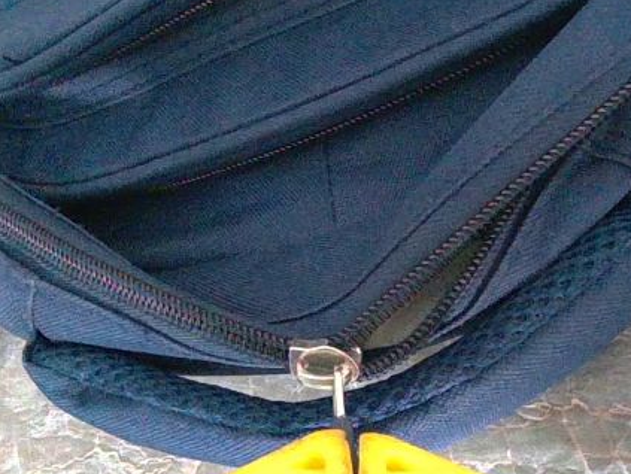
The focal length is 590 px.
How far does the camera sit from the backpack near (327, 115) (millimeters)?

151 millimeters

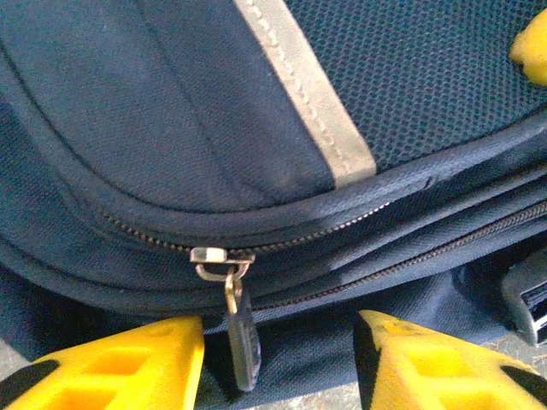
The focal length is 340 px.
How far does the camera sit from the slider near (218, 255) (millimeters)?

76 millimeters

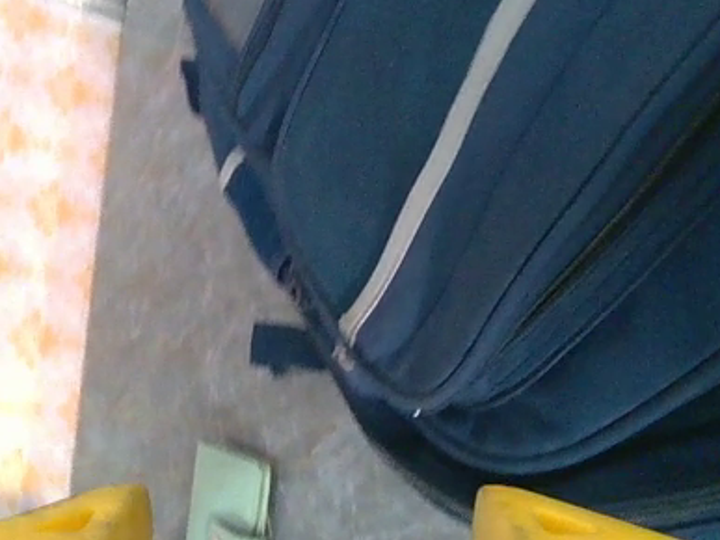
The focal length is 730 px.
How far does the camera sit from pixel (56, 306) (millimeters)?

766 millimeters

